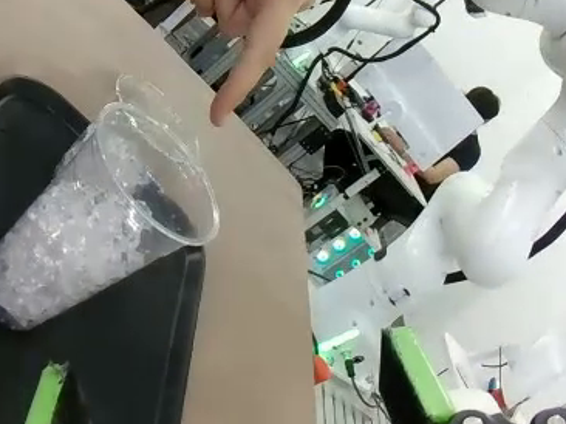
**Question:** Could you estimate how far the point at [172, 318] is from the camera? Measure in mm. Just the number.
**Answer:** 484

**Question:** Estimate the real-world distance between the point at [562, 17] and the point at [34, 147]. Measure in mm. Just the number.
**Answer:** 683

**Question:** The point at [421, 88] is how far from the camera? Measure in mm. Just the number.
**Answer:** 2541

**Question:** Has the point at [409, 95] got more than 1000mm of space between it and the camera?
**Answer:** Yep

